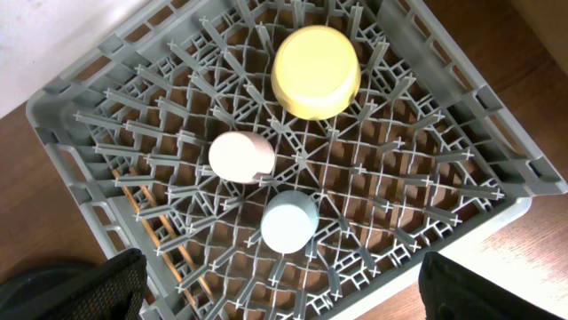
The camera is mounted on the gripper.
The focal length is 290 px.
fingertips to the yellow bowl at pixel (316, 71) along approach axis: 0.286 metres
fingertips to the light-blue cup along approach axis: 0.199 metres
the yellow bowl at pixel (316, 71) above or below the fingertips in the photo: above
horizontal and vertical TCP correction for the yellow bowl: right by 0.040 metres and up by 0.023 metres
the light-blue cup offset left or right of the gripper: right by 0.009 metres
